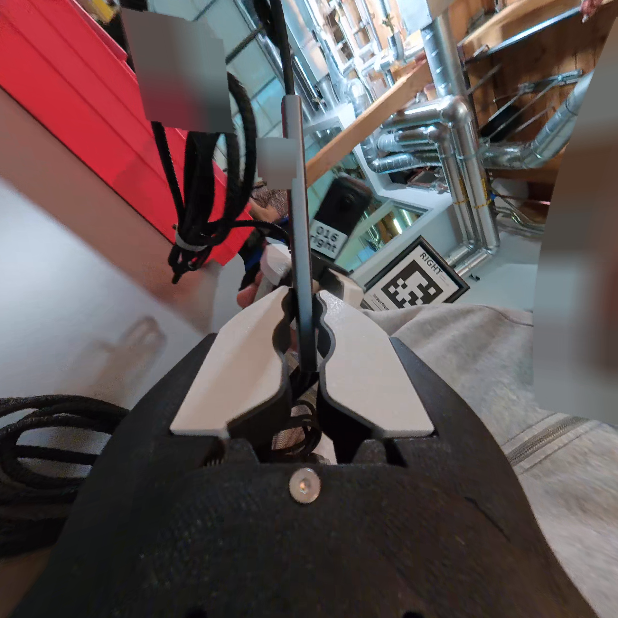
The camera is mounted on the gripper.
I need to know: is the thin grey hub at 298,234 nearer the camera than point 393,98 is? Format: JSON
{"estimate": true}
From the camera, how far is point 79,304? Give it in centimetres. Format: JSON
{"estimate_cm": 16.2}
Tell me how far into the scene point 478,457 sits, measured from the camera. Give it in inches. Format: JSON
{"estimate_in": 2.3}
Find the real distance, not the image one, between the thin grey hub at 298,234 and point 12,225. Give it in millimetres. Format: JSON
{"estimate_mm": 184}
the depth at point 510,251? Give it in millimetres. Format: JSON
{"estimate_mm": 2898}
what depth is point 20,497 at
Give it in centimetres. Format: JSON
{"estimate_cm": 8.8}
